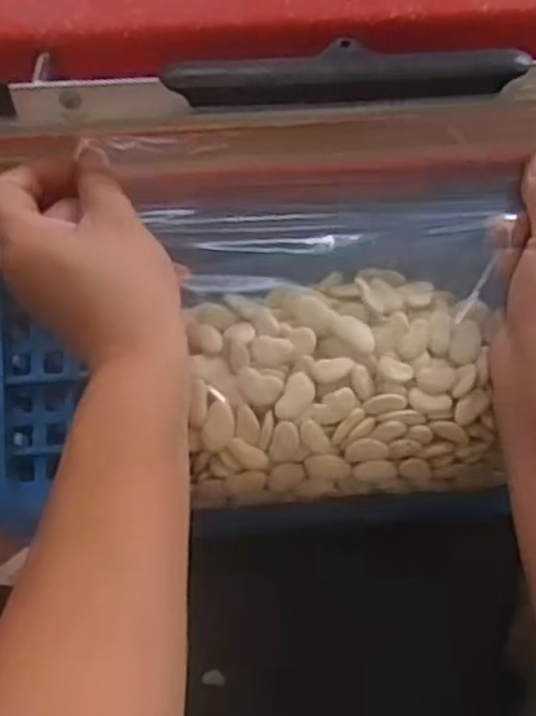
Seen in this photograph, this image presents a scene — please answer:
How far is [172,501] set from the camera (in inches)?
13.82

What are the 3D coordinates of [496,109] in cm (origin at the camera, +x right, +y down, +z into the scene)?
(11.5, -12.5, 40.8)

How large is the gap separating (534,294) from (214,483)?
0.584 feet

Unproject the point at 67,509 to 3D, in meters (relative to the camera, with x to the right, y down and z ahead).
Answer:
(-0.081, 0.062, 0.329)

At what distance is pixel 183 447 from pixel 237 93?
168 mm

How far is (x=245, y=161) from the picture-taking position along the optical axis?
1.393ft

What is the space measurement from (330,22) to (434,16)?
0.051m

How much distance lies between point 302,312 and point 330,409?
52 mm

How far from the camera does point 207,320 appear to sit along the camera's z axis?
416 millimetres

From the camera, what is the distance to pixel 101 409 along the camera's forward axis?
343mm

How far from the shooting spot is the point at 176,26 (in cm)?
40.6

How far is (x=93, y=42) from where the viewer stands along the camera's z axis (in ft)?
1.330

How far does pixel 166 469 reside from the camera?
35.1cm

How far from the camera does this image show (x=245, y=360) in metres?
0.397

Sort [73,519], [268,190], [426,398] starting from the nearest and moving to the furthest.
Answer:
1. [73,519]
2. [426,398]
3. [268,190]

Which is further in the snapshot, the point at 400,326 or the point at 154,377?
the point at 400,326

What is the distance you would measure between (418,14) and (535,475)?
23.1 cm

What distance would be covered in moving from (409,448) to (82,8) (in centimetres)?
26.6

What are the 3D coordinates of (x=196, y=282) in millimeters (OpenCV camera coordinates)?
(-35, -36, 399)

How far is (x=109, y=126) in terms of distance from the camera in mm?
402

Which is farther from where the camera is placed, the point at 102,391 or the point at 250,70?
the point at 250,70

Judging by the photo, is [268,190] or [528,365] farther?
[268,190]

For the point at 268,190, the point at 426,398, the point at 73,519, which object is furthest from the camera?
the point at 268,190
